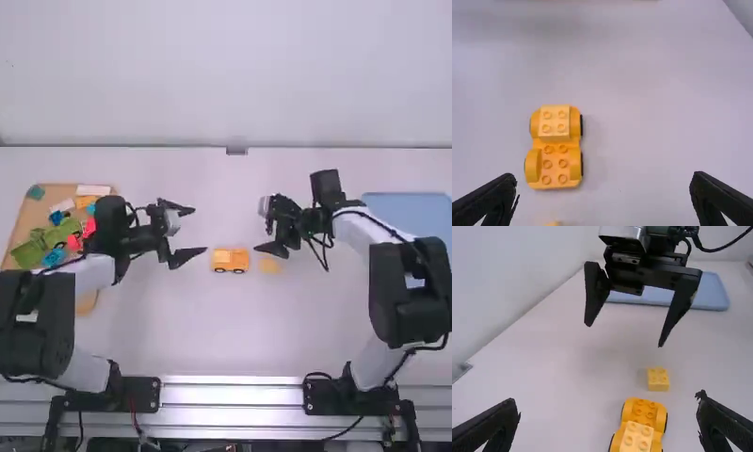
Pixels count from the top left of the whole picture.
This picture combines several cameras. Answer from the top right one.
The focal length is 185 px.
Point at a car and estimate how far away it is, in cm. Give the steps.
Position in the image: (556, 164)
Opposite edges: (553, 105), (553, 188)
Span in pixels = 188 - 105 = 83 px
Physical span ≈ 8.8 cm
Distance = focal length × physical span / span in pixels = 185 × 8.8 / 83 = 19.6 cm
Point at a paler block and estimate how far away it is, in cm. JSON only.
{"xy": [554, 128], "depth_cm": 19.4}
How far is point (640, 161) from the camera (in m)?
0.225
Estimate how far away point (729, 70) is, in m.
0.318
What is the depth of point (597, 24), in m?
0.349
